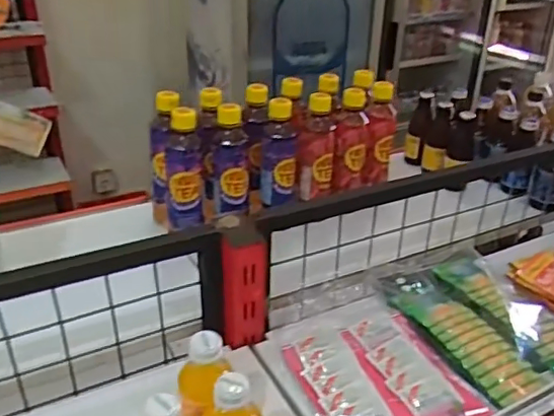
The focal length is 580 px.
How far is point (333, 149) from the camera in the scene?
87.3 cm

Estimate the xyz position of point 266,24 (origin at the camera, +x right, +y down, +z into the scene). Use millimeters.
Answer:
(-31, -571, 1803)

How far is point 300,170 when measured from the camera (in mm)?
872

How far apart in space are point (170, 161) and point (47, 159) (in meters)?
1.71

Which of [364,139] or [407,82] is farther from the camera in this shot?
[407,82]

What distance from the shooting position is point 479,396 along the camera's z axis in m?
0.59

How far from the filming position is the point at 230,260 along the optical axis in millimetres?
627

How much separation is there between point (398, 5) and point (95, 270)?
164.1cm

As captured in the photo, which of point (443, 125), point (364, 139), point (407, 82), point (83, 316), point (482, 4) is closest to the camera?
point (83, 316)

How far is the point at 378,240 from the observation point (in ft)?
2.47

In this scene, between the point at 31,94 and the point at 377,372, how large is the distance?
189.2 cm

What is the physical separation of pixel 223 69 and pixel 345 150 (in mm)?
1132

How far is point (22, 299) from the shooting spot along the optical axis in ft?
1.84

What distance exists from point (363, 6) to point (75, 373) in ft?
5.25

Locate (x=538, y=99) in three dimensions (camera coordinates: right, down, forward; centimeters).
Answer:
(50.4, -20.8, 109.1)

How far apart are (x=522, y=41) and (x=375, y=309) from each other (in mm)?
2270

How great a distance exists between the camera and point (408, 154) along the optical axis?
3.640ft

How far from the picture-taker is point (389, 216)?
2.437ft

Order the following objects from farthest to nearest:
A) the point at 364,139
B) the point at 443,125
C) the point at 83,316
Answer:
the point at 443,125 > the point at 364,139 > the point at 83,316

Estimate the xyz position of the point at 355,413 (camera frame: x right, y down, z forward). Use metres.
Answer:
(0.080, 0.207, 0.578)

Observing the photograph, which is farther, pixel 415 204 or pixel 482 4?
pixel 482 4

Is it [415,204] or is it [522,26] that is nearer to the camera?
[415,204]

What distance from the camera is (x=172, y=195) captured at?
2.610 feet
